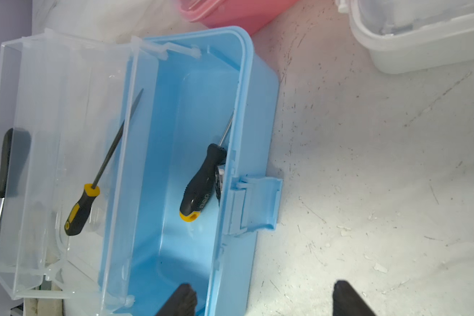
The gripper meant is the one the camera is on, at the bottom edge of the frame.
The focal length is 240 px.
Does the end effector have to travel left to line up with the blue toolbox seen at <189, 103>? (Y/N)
Y

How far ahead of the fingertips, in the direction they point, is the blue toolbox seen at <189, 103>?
about 0.243 m

